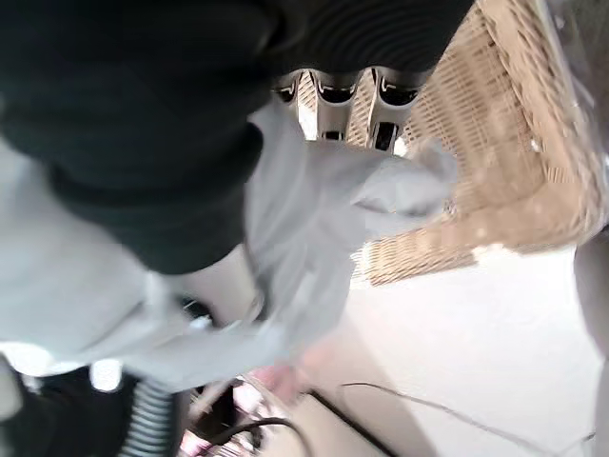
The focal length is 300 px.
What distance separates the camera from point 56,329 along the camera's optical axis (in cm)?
8.1

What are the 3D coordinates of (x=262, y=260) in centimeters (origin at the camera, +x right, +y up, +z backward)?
(-0.9, -0.6, -9.7)

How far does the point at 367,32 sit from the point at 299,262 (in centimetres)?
6.8

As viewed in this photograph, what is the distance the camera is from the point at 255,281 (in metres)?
0.097

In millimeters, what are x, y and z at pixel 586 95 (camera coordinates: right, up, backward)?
(208, 104, -207)

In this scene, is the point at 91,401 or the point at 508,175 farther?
the point at 508,175

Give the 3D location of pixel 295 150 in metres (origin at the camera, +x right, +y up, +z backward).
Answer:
(0.002, 0.030, -0.098)

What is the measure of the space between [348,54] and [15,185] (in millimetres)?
79

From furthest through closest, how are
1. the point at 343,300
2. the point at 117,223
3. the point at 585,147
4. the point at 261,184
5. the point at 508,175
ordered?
the point at 508,175, the point at 585,147, the point at 343,300, the point at 261,184, the point at 117,223

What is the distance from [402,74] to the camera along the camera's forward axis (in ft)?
0.306

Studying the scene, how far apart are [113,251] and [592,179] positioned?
29.5cm

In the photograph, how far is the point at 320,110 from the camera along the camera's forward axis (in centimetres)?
12.4

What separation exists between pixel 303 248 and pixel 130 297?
2.18 inches

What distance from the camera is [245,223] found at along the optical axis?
0.091m

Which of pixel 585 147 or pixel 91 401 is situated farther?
pixel 585 147

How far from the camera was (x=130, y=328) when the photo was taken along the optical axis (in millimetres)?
87

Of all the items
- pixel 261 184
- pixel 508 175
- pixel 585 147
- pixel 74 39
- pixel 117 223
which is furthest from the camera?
pixel 508 175

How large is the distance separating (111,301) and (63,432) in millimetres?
87

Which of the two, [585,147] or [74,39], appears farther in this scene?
[585,147]

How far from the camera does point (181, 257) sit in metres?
0.074

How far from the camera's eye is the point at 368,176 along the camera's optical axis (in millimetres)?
114

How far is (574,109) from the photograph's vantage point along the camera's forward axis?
20.1cm

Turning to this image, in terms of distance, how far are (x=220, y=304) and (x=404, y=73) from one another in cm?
8.8
